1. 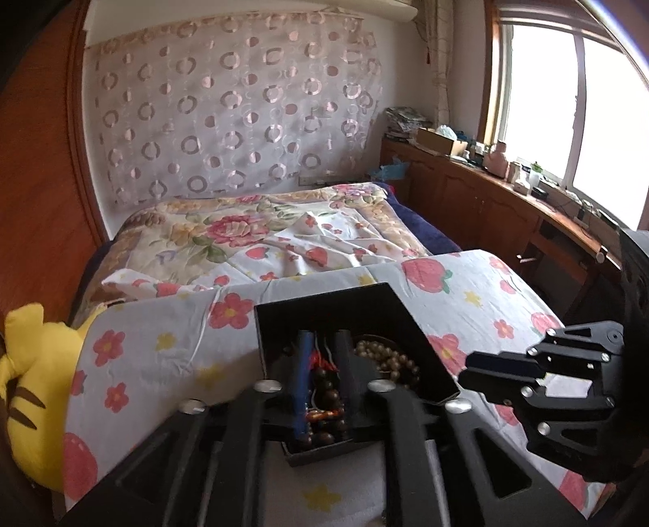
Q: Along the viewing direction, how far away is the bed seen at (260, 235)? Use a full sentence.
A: The estimated depth of the bed seen at (260, 235) from the camera is 92.2 cm.
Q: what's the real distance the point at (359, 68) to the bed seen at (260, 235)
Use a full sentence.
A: As the crow flies, the point at (359, 68) to the bed seen at (260, 235) is 168.6 cm.
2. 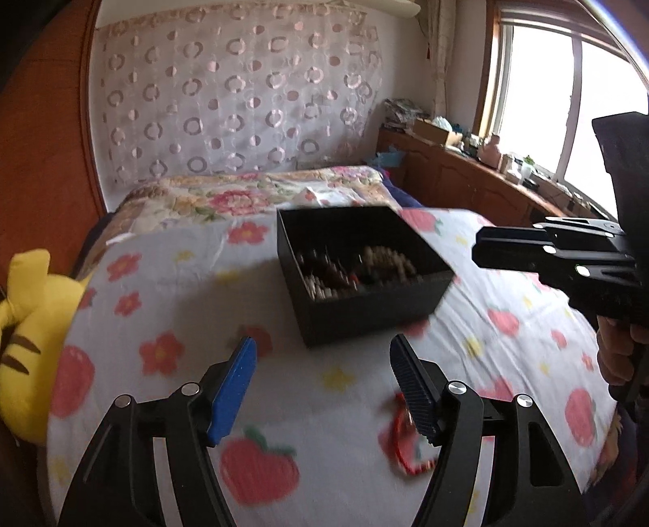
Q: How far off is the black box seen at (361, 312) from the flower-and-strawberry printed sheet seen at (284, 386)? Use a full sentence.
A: The actual distance between the flower-and-strawberry printed sheet seen at (284, 386) and the black box seen at (361, 312) is close to 7.6 cm.
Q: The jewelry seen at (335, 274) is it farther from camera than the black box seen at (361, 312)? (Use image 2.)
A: yes
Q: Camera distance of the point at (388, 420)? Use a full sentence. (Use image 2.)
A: The distance between the camera and the point at (388, 420) comes out to 14.7 cm.
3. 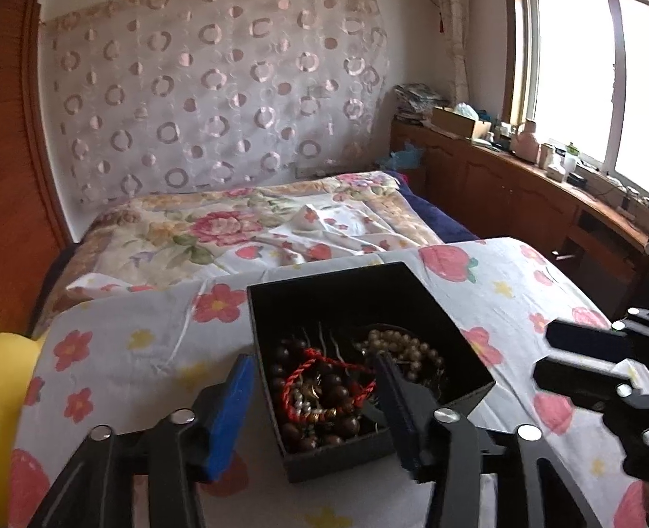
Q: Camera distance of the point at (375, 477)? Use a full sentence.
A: From the viewpoint of this photo, the point at (375, 477) is 14.4 cm away.
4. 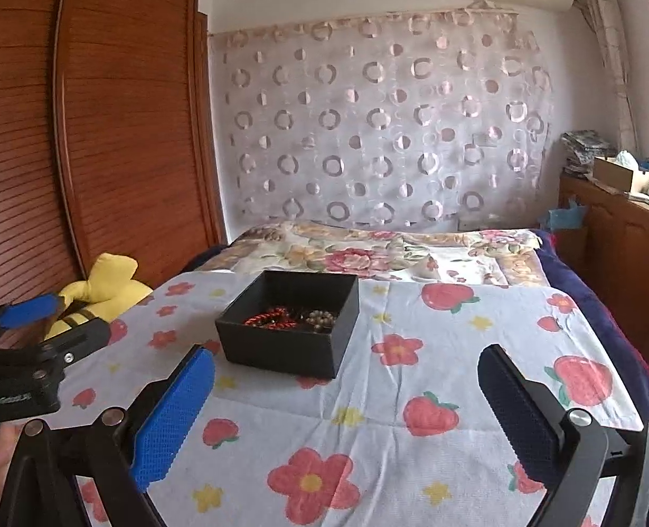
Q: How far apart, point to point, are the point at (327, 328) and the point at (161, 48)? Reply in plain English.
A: Straight-line distance, the point at (327, 328) to the point at (161, 48): 128.6 cm.
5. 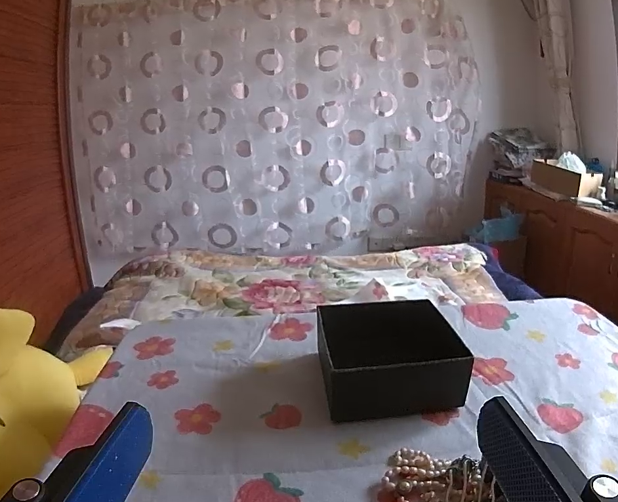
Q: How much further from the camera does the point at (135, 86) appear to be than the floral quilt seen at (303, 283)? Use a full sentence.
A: The offset in depth of the point at (135, 86) relative to the floral quilt seen at (303, 283) is 58.8 cm.
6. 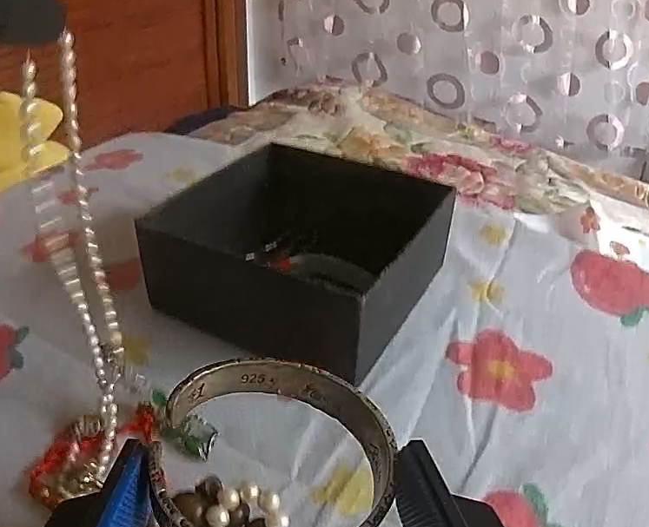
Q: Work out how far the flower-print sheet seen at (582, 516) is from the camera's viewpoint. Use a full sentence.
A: The flower-print sheet seen at (582, 516) appears at a camera distance of 18.4 cm.
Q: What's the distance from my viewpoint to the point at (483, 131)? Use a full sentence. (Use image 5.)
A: The photo places the point at (483, 131) at a depth of 221.8 cm.
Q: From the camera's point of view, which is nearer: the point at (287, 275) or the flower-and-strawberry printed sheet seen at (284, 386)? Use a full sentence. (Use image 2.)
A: Between the point at (287, 275) and the flower-and-strawberry printed sheet seen at (284, 386), the lens is nearest to the flower-and-strawberry printed sheet seen at (284, 386).
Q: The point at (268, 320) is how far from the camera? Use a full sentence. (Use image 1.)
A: The camera sees the point at (268, 320) at a depth of 21.0 cm.
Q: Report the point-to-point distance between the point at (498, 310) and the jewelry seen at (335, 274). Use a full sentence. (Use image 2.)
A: In the real scene, the point at (498, 310) and the jewelry seen at (335, 274) are separated by 19.7 cm, point to point.
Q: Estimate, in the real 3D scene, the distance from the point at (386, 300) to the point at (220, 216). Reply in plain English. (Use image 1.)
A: Straight-line distance, the point at (386, 300) to the point at (220, 216): 101.0 cm.
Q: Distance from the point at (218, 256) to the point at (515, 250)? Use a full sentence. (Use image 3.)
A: Measured in 3D, the distance from the point at (515, 250) to the point at (218, 256) is 73.8 cm.
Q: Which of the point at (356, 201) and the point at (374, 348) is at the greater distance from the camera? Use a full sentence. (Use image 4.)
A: Between the point at (356, 201) and the point at (374, 348), the more distant from the lens is the point at (356, 201).
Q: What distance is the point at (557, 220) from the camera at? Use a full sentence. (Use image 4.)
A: The point at (557, 220) has a depth from the camera of 147.2 cm.
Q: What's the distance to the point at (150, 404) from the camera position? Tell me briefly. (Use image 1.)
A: The point at (150, 404) sits 17.0 cm from the camera.
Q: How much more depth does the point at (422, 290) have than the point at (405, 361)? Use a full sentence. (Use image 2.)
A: The distance from the camera to the point at (422, 290) exceeds that to the point at (405, 361) by 8.7 cm.
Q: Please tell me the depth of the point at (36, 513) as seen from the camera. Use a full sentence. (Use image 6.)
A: The photo places the point at (36, 513) at a depth of 17.4 cm.
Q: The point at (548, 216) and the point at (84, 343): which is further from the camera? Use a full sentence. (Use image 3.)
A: Comparing how far the point at (548, 216) and the point at (84, 343) are from the camera, the farther is the point at (548, 216).
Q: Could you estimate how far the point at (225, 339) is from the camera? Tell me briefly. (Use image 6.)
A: The depth of the point at (225, 339) is 26.5 cm.
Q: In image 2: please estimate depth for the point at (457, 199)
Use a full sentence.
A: Measured from the camera, the point at (457, 199) is 141.3 cm away.
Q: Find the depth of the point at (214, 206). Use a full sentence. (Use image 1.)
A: Looking through the camera, the point at (214, 206) is about 111.6 cm away.
